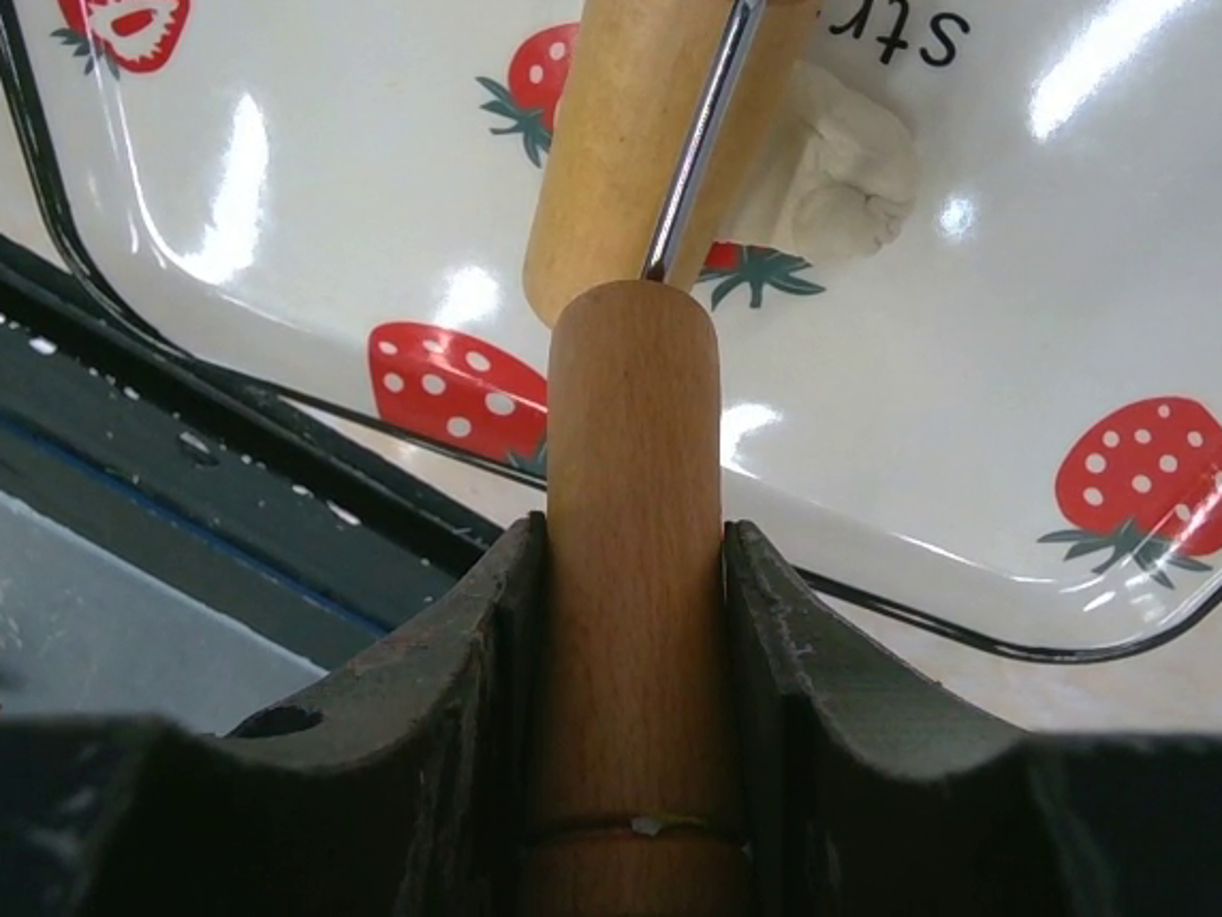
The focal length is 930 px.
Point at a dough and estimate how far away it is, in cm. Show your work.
Position in the image: (825, 206)
Edge pixels: (801, 255), (870, 101)
Apparent size = sqrt((870 - 801)**2 + (255 - 101)**2) = 169 px
Physical size ~ 3.6 cm
Distance from the camera = focal length * physical size / apparent size = 930 * 3.6 / 169 = 19.8 cm
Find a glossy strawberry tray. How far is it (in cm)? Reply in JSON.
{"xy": [1220, 84], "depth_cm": 18.2}
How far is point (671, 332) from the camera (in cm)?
14.8
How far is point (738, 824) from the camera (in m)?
0.101
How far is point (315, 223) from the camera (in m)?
0.265
